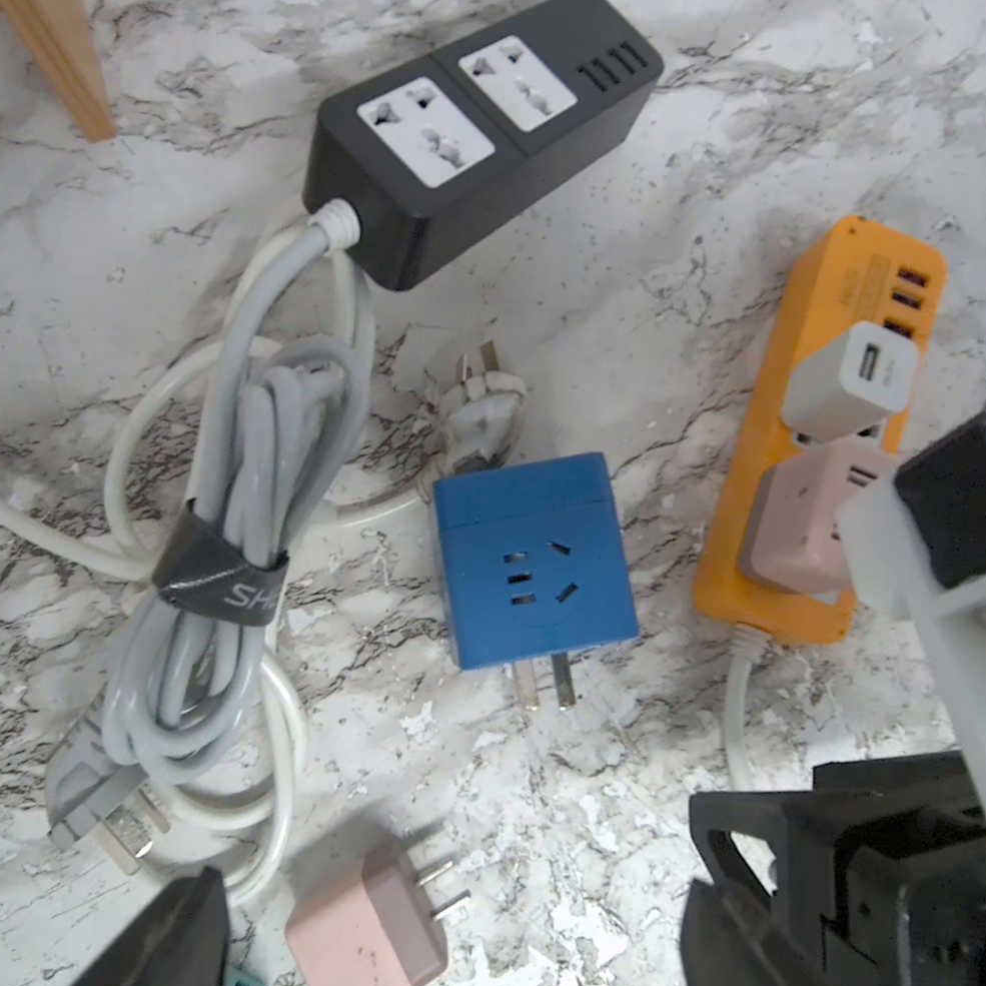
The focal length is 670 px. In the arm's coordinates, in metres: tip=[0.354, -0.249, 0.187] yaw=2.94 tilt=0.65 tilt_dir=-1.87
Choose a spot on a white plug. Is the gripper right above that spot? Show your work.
White plug: at (847, 375)
Going straight down, the gripper lands at: (419, 752)
Error right in the image: about 0.147 m
Error up in the image: about 0.123 m
Image right, in the arm's axes = (cos(yaw), sin(yaw)) = (cos(2.94), sin(2.94)) = (-0.980, 0.200)
Image up, in the arm's axes = (-sin(yaw), cos(yaw)) = (-0.200, -0.980)
Move = error right * image right + error up * image up = 0.147 * (-0.980, 0.200) + 0.123 * (-0.200, -0.980) = (-0.169, -0.091) m
New position = tip + move = (0.354, -0.249) + (-0.169, -0.091) = (0.185, -0.340) m
Length of the move = sqrt((-0.169)^2 + (-0.091)^2) = 0.192 m
Lined up (within 0.02 m)? 0.192 >= 0.02, so no
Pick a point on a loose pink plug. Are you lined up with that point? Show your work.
Loose pink plug: at (362, 938)
Going straight down, the gripper lands at: (419, 752)
Error right in the image: about -0.020 m
Error up in the image: about -0.054 m
Image right, in the arm's axes = (cos(yaw), sin(yaw)) = (cos(2.94), sin(2.94)) = (-0.980, 0.200)
Image up, in the arm's axes = (-sin(yaw), cos(yaw)) = (-0.200, -0.980)
Move = error right * image right + error up * image up = -0.020 * (-0.980, 0.200) + (-0.054) * (-0.200, -0.980) = (0.030, 0.049) m
New position = tip + move = (0.354, -0.249) + (0.030, 0.049) = (0.384, -0.200) m
Length of the move = sqrt(0.030^2 + 0.049^2) = 0.057 m
Lined up (within 0.02 m)? 0.057 >= 0.02, so no
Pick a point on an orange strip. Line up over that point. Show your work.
Orange strip: at (830, 279)
Going straight down, the gripper lands at: (419, 752)
Error right in the image: about 0.163 m
Error up in the image: about 0.172 m
Image right, in the arm's axes = (cos(yaw), sin(yaw)) = (cos(2.94), sin(2.94)) = (-0.980, 0.200)
Image up, in the arm's axes = (-sin(yaw), cos(yaw)) = (-0.200, -0.980)
Move = error right * image right + error up * image up = 0.163 * (-0.980, 0.200) + 0.172 * (-0.200, -0.980) = (-0.194, -0.136) m
New position = tip + move = (0.354, -0.249) + (-0.194, -0.136) = (0.160, -0.385) m
Length of the move = sqrt((-0.194)^2 + (-0.136)^2) = 0.237 m
Lined up before the move (within 0.02 m)? 0.237 >= 0.02, so no
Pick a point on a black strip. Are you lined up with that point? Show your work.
Black strip: at (479, 125)
Going straight down, the gripper lands at: (419, 752)
Error right in the image: about 0.019 m
Error up in the image: about 0.198 m
Image right, in the arm's axes = (cos(yaw), sin(yaw)) = (cos(2.94), sin(2.94)) = (-0.980, 0.200)
Image up, in the arm's axes = (-sin(yaw), cos(yaw)) = (-0.200, -0.980)
Move = error right * image right + error up * image up = 0.019 * (-0.980, 0.200) + 0.198 * (-0.200, -0.980) = (-0.058, -0.190) m
New position = tip + move = (0.354, -0.249) + (-0.058, -0.190) = (0.296, -0.439) m
Length of the move = sqrt((-0.058)^2 + (-0.190)^2) = 0.199 m
Lined up (within 0.02 m)? 0.199 >= 0.02, so no
